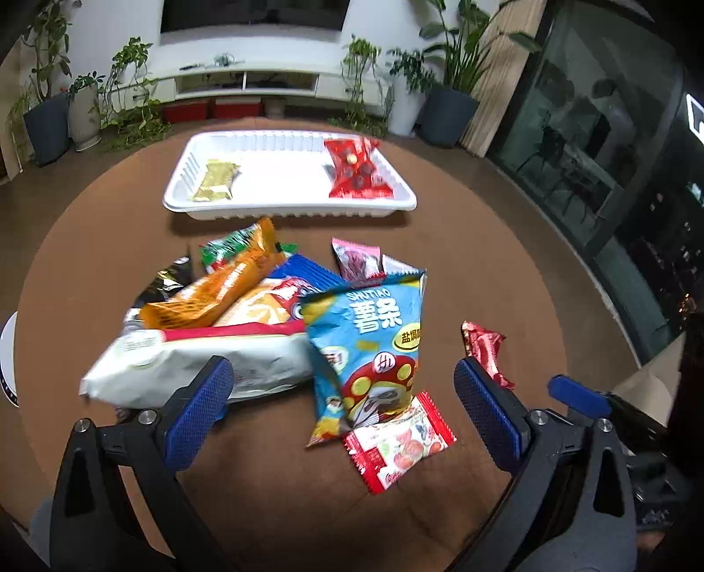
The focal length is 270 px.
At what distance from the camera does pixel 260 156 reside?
41.8 centimetres

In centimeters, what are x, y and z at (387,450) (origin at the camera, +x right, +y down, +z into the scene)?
(3.6, 13.9, 19.1)

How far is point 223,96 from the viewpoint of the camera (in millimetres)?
1601

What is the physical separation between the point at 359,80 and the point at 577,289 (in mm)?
2318

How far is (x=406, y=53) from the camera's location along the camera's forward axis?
1.63 meters

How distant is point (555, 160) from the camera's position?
204.7 centimetres

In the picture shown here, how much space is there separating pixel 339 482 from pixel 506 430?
17.0 cm

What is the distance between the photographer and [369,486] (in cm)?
17.4

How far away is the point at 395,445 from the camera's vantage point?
0.639ft

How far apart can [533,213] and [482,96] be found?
1291mm

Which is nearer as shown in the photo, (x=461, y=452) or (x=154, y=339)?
(x=154, y=339)

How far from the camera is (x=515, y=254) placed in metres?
0.44

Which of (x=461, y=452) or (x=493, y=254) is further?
(x=493, y=254)

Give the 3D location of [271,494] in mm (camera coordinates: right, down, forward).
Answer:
(-56, 164, 157)

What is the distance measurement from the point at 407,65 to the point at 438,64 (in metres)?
0.45

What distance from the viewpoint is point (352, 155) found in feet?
1.26

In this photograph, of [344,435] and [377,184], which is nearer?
[344,435]

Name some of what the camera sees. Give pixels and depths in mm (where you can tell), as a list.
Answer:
- white tray (398, 207)
- red candy bag (355, 169): 381 mm
- gold packet (216, 180): 348 mm
- blue chip bag (374, 339): 174 mm
